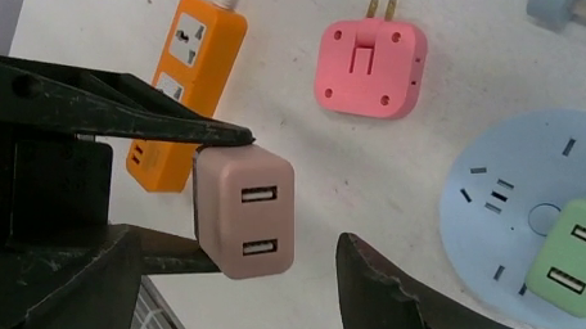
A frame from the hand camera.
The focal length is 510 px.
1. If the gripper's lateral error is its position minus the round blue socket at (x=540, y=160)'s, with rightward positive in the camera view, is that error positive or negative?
negative
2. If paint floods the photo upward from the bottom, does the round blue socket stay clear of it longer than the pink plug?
no
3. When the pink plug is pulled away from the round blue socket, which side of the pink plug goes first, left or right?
left
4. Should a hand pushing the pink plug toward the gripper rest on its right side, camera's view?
yes
